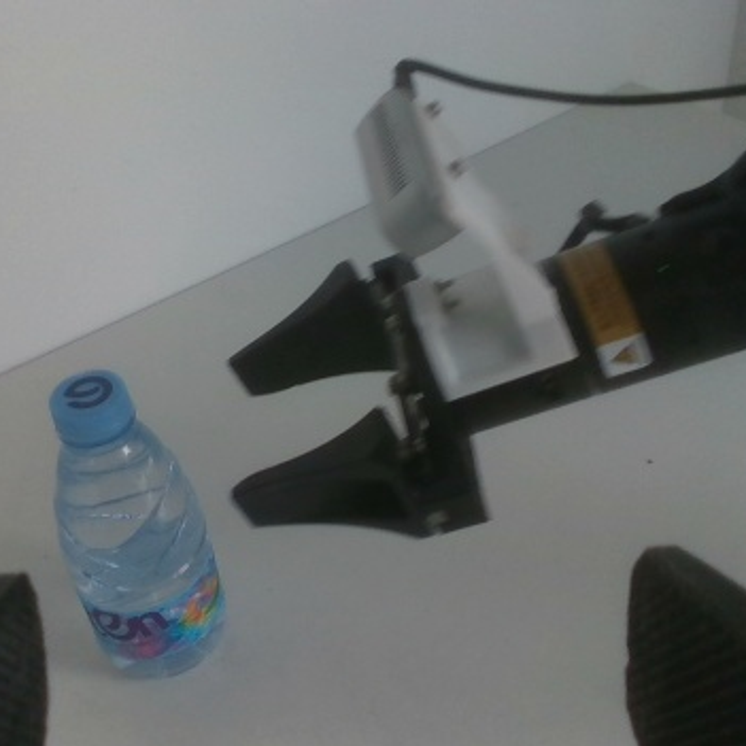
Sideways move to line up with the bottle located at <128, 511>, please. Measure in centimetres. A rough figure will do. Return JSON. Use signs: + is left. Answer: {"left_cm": 9}
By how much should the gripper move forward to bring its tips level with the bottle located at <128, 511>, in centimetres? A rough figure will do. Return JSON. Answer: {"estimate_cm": 27}
